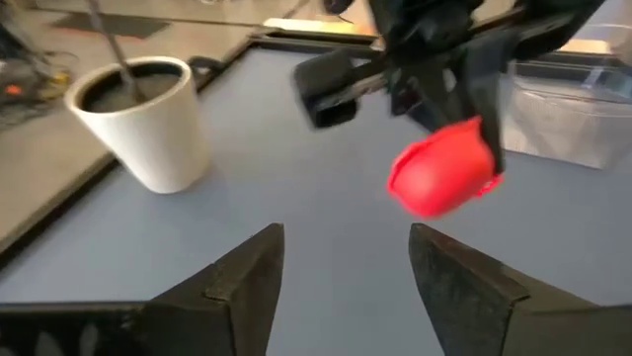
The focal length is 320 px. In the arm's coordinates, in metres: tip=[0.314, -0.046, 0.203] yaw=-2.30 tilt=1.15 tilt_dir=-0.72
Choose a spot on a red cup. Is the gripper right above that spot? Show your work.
Red cup: at (441, 174)
Where the gripper would land: below the picture
Error right in the picture ≈ 0.056 m
Error up in the picture ≈ 0.062 m
Picture right, in the arm's axes = (cos(yaw), sin(yaw)) = (cos(-2.30), sin(-2.30)) = (-0.666, -0.746)
Picture up, in the arm's axes = (-sin(yaw), cos(yaw)) = (0.746, -0.666)
Move = error right × picture right + error up × picture up = 0.056 × (-0.666, -0.746) + 0.062 × (0.746, -0.666) = (0.009, -0.083) m
Goal = tip + move = (0.314, -0.046) + (0.009, -0.083) = (0.323, -0.129) m
Distance to move = √(0.009² + (-0.083)²) = 0.083 m
Lined up (within 0.02 m)? 0.083 ≥ 0.02, so no
